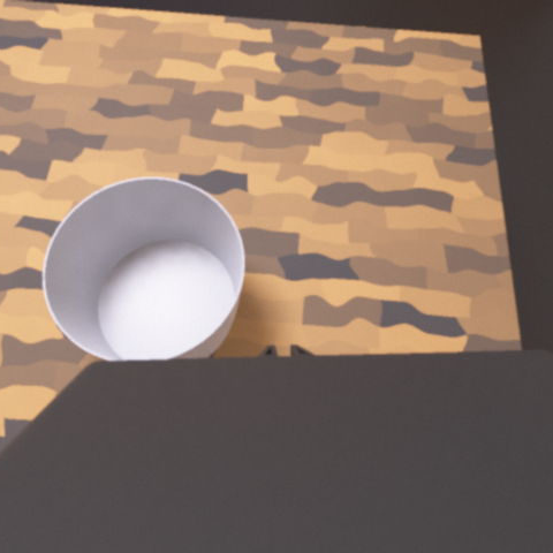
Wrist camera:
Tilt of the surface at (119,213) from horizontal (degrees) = 86
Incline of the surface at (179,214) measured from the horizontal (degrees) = 85
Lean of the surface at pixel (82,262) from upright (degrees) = 5
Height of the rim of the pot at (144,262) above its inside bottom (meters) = 0.10
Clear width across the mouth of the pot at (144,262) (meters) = 0.14
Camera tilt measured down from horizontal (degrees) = 69
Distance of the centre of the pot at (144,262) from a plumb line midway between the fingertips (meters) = 0.13
